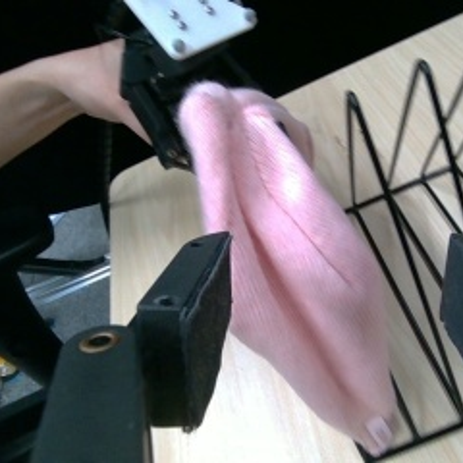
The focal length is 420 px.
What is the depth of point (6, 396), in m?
1.221
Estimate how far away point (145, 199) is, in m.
0.458
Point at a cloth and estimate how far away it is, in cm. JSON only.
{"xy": [307, 282], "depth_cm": 16.3}
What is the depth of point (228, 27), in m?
0.259
